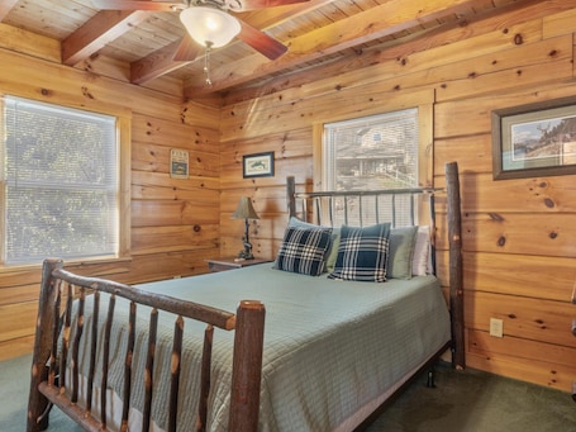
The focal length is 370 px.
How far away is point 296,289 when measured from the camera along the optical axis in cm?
214

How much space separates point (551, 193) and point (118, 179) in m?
3.33

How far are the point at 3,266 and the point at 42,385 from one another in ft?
4.48

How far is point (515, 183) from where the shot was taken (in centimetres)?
239

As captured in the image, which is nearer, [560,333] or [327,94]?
[560,333]

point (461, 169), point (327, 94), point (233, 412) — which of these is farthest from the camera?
point (327, 94)

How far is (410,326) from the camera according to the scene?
201 centimetres

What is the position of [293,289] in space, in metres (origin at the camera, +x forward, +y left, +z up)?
(2.14, -0.03, -0.43)

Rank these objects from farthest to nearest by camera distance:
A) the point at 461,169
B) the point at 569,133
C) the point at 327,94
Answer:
1. the point at 327,94
2. the point at 461,169
3. the point at 569,133

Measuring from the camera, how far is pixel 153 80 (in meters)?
3.60

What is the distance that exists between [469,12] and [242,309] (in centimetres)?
259

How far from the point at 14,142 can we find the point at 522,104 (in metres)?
3.57

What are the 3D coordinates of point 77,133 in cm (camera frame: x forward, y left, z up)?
(312, 175, 69)

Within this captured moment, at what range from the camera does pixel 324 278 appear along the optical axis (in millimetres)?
2514

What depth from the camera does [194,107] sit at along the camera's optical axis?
3.96 metres

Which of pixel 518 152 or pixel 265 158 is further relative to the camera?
pixel 265 158

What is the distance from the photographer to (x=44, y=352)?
72.2 inches

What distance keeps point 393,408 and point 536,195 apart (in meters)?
1.57

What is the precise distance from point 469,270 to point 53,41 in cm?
361

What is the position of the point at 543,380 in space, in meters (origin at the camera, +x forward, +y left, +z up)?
(2.30, -1.61, -1.04)

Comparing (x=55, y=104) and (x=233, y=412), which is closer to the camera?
(x=233, y=412)

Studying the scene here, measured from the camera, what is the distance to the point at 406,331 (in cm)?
196

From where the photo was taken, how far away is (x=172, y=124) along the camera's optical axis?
12.4 feet
